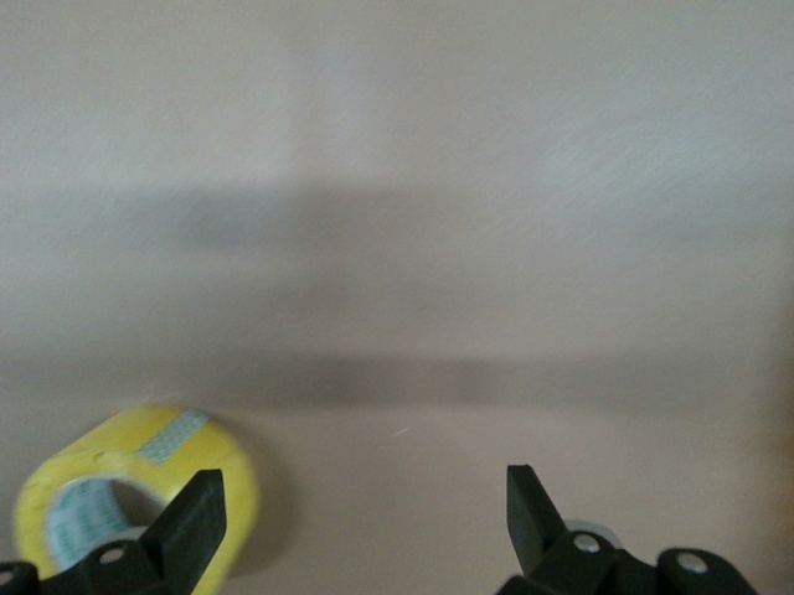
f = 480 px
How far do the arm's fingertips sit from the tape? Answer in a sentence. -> The straight-line distance between the gripper tips and the tape is 19 cm.
